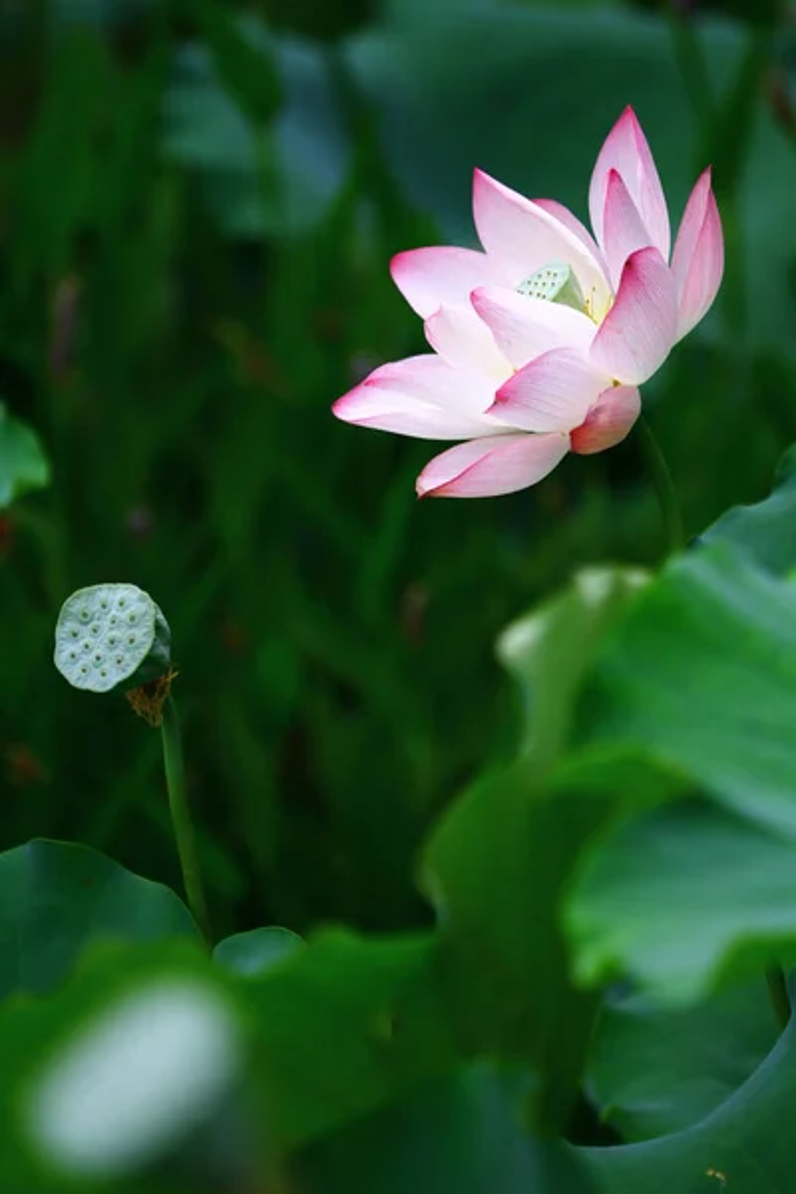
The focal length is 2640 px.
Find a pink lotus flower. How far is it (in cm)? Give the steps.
Pixel: (544, 323)
Endpoints: (420, 474), (707, 172)
Size in the image = sqrt((707 - 420)**2 + (474 - 172)**2) = 417 px
Physical size ~ 19.7 cm
Distance from the camera = focal length * physical size / size in the image = 2640 * 19.7 / 417 = 124.7 cm
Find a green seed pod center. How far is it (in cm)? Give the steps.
Pixel: (112, 639)
Endpoints: (56, 639), (170, 637)
Size in the image = sqrt((170 - 56)**2 + (639 - 637)**2) = 114 px
Physical size ~ 5.0 cm
Distance from the camera = focal length * physical size / size in the image = 2640 * 5.0 / 114 = 115.8 cm
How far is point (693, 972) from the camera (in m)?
0.881
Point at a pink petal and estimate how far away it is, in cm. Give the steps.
Pixel: (697, 255)
Endpoints: (689, 331), (709, 168)
Size in the image = sqrt((709 - 689)**2 + (331 - 168)**2) = 164 px
Physical size ~ 7.8 cm
Distance from the camera = focal length * physical size / size in the image = 2640 * 7.8 / 164 = 125.6 cm
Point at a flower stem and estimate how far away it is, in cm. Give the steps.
Pixel: (184, 818)
Endpoints: (166, 699), (207, 944)
Size in the image = sqrt((207 - 166)**2 + (944 - 699)**2) = 248 px
Physical size ~ 11.1 cm
Distance from the camera = focal length * physical size / size in the image = 2640 * 11.1 / 248 = 118.2 cm
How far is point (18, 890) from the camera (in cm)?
117.4
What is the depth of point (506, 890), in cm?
97.8
